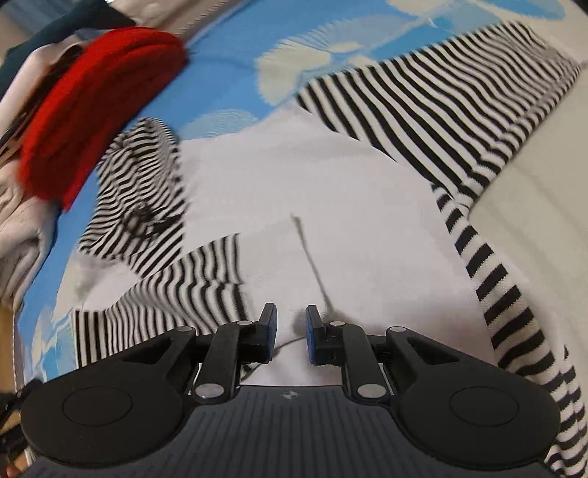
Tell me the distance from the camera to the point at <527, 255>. 143 mm
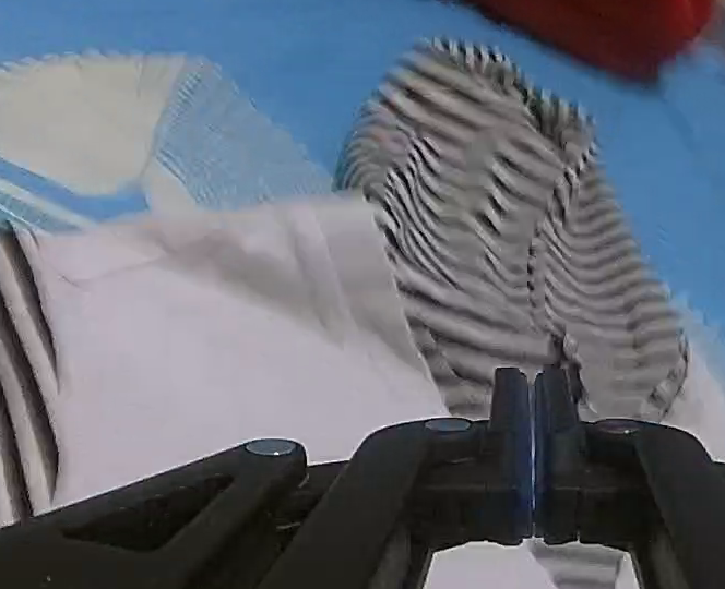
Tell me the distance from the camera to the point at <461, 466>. 105 mm
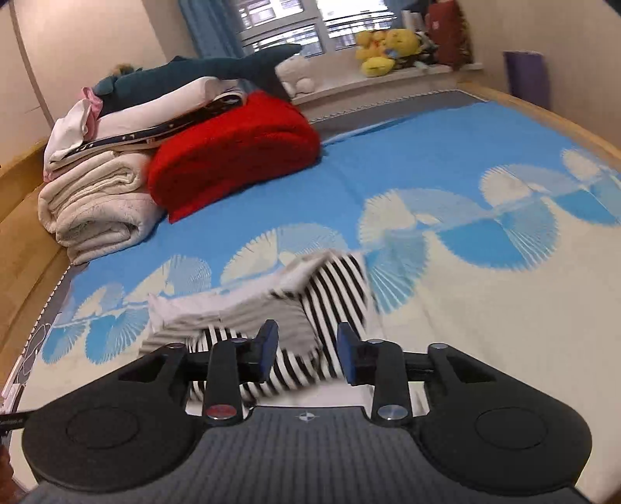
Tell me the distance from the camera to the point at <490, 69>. 1015 mm
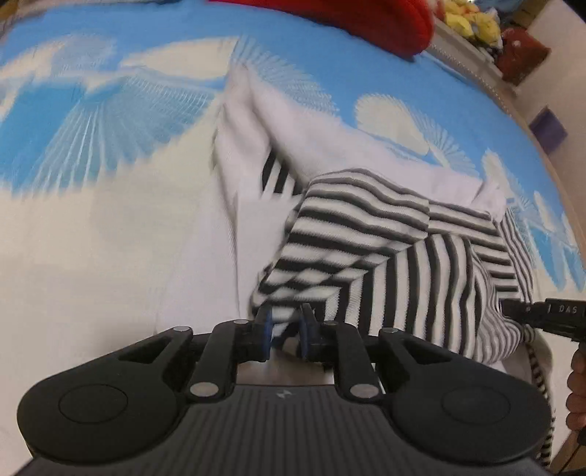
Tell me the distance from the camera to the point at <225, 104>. 236 mm
